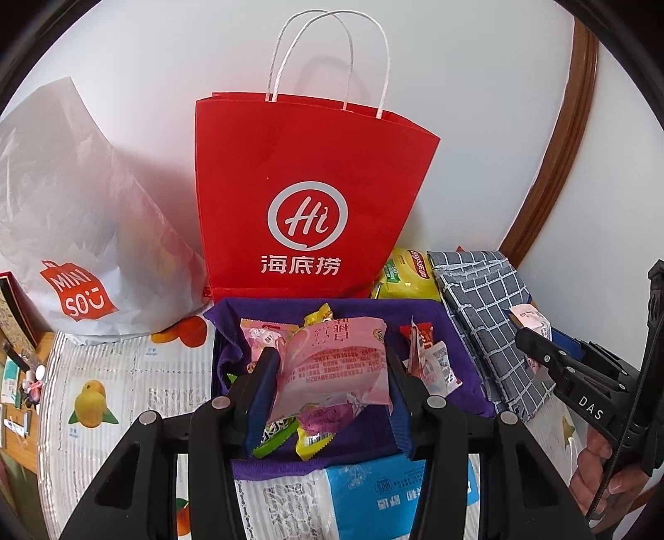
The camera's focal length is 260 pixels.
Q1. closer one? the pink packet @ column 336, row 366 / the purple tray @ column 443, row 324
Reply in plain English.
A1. The pink packet sits closer.

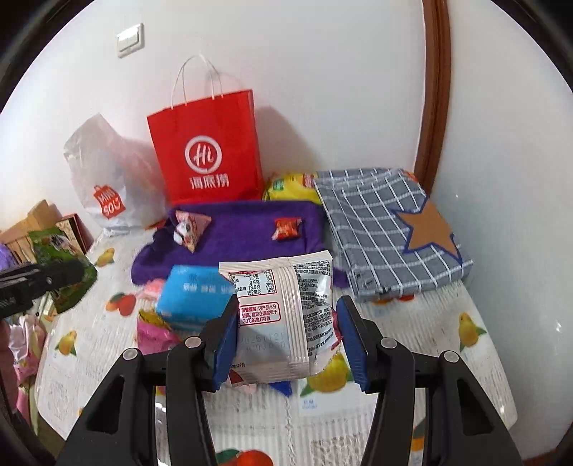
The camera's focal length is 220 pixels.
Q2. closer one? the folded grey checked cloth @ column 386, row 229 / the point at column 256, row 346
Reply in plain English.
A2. The point at column 256, row 346 sits closer.

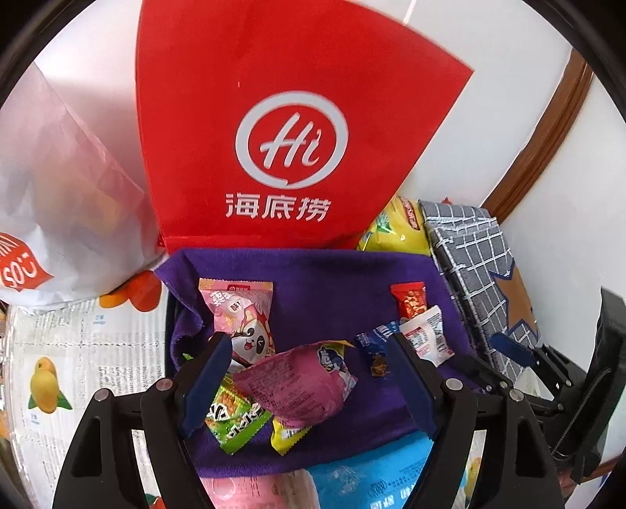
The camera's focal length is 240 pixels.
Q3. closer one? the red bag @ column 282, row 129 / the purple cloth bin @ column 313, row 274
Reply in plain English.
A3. The red bag sits closer.

